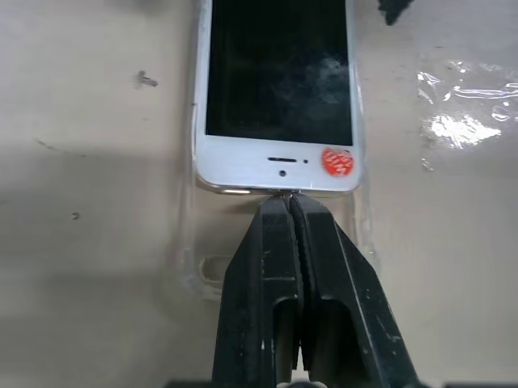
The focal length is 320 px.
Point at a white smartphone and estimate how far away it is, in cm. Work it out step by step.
Position in the image: (278, 112)
Endpoints: (194, 95), (358, 95)
Size in the image = 358 - 194 = 164 px
Actual size ≈ 5.8 cm
Depth = focal length × actual size / size in the image = 320 × 5.8 / 164 = 11.3 cm
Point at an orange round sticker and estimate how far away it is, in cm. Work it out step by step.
Position in the image: (337, 161)
Endpoints: (322, 161), (353, 164)
Size in the image = √((353 - 322)² + (164 - 161)²) = 31 px
Actual size ≈ 1.0 cm
Depth = focal length × actual size / size in the image = 320 × 1.0 / 31 = 10.3 cm
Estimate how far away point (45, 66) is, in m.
0.107
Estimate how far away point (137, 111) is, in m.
0.107
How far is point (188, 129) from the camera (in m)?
0.108
